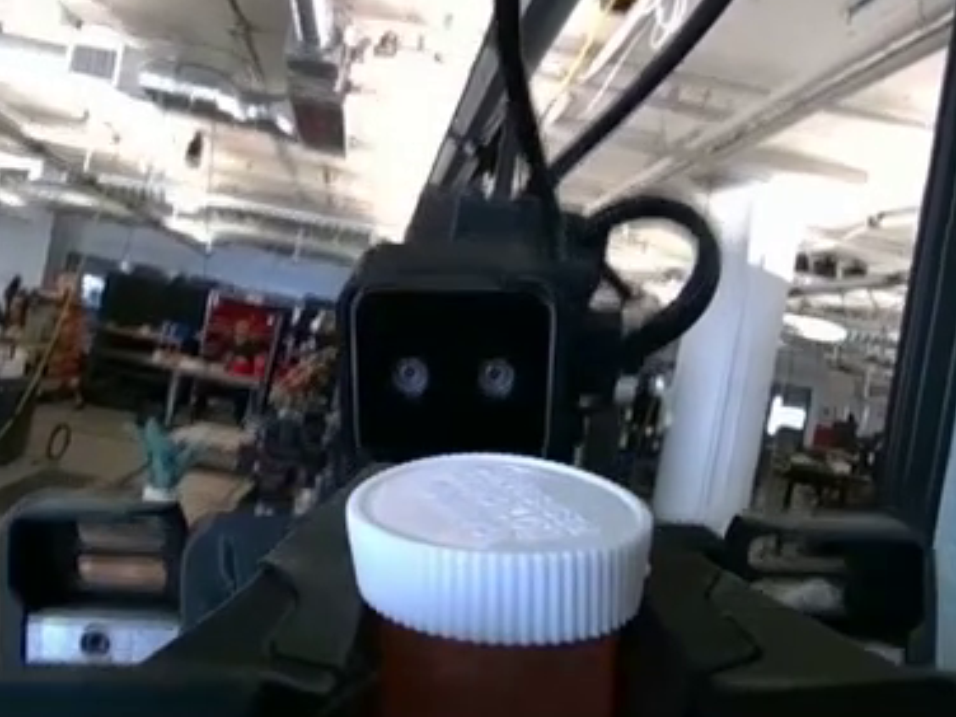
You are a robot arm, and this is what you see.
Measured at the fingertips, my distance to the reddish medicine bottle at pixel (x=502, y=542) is 0.039 metres.
